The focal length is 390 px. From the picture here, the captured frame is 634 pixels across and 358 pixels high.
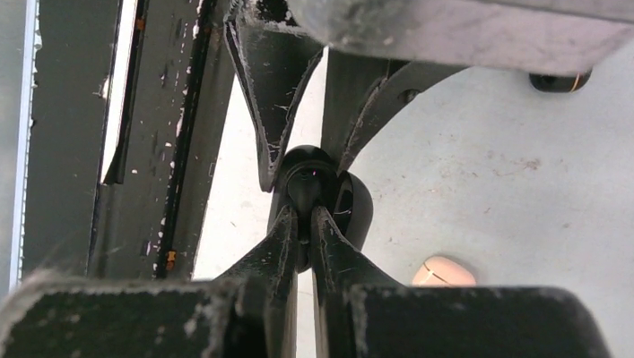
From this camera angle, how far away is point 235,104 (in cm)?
31.2

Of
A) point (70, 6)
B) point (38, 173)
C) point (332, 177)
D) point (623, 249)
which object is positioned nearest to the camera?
point (332, 177)

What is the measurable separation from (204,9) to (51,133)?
0.16 metres

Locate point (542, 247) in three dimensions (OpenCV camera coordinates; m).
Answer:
(0.210, 0.064, 0.365)

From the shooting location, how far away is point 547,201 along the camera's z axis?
13.84 inches

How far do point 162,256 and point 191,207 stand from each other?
2.22 inches

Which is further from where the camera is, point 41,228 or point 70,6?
point 41,228

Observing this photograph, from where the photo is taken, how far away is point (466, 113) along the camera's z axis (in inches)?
12.73

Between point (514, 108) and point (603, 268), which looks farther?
point (603, 268)

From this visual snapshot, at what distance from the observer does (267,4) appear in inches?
3.07

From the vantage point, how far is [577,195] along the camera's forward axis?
0.35 metres

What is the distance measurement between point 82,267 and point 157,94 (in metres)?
0.18

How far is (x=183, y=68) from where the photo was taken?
300 mm

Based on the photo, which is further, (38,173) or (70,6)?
(38,173)

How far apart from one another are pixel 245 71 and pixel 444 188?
271 mm

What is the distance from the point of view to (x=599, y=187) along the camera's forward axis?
349mm

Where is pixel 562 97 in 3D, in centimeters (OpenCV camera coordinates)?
(20.5, -6.8, 32.2)

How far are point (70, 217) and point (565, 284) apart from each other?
1.517 ft

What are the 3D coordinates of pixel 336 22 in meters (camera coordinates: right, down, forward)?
(0.002, -0.016, 0.039)

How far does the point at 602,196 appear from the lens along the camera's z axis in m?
0.35

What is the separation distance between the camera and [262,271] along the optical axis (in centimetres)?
8.4

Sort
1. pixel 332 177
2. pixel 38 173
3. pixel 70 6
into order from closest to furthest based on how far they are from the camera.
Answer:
pixel 332 177 < pixel 70 6 < pixel 38 173
